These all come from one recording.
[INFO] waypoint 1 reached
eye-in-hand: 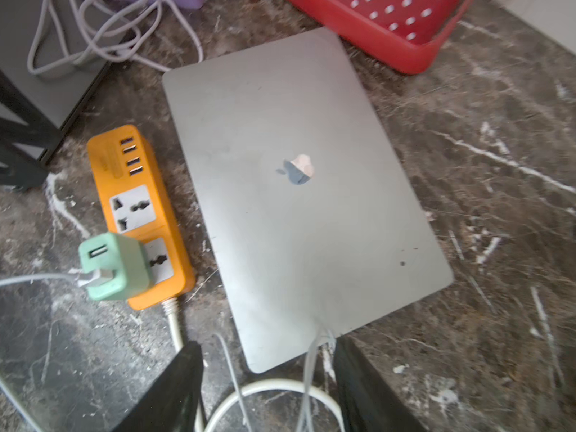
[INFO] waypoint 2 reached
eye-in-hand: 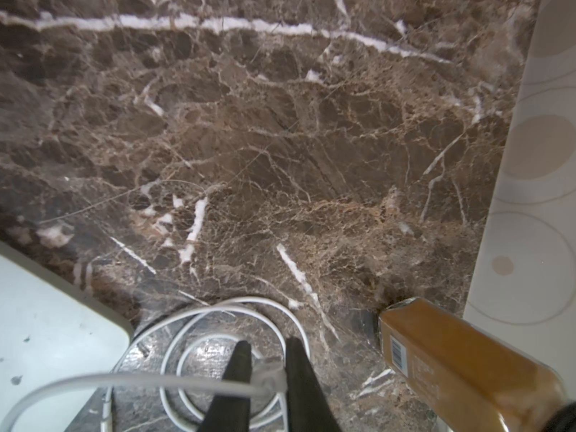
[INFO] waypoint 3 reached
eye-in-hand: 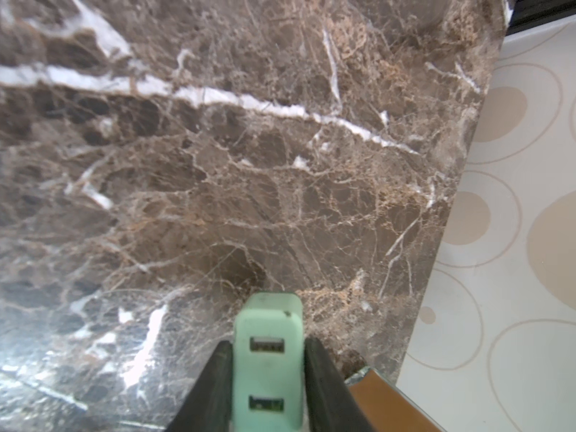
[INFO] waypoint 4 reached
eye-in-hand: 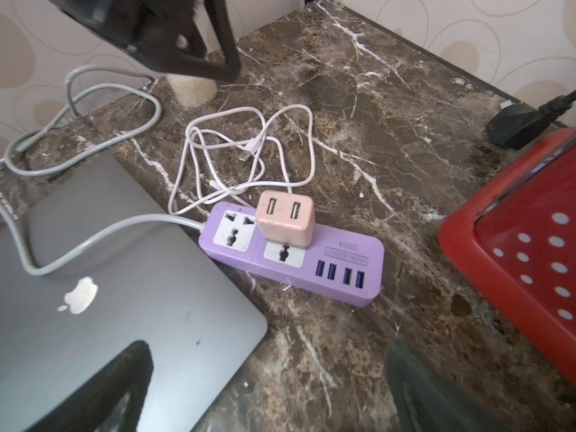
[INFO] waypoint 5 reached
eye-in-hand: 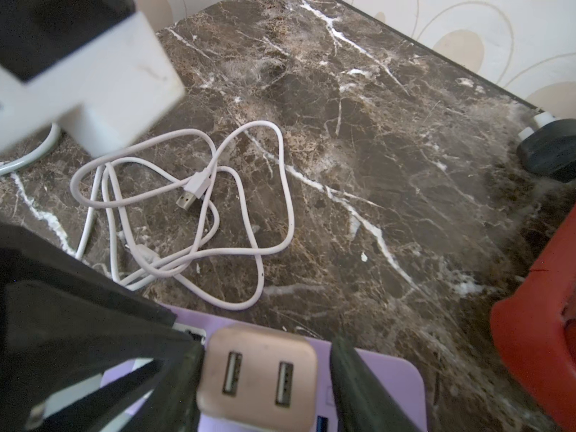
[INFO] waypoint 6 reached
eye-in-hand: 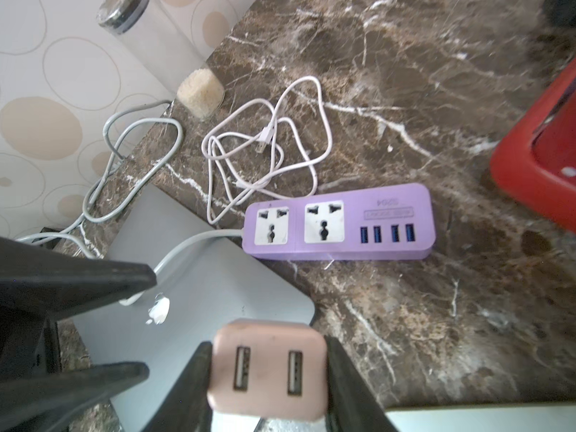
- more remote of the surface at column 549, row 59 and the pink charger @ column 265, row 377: surface at column 549, row 59
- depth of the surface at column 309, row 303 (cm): 21.1
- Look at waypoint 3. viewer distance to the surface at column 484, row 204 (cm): 27.7
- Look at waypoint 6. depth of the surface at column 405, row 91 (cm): 25.5
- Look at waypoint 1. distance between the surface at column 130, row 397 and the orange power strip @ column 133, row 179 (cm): 18.0
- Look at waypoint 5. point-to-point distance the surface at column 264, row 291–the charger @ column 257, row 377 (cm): 8.7
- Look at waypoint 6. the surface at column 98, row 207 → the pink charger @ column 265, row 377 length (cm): 47.4
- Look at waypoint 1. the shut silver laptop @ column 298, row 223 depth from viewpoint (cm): 24.1
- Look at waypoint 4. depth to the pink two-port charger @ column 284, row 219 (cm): 17.2
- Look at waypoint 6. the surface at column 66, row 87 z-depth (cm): 36.7
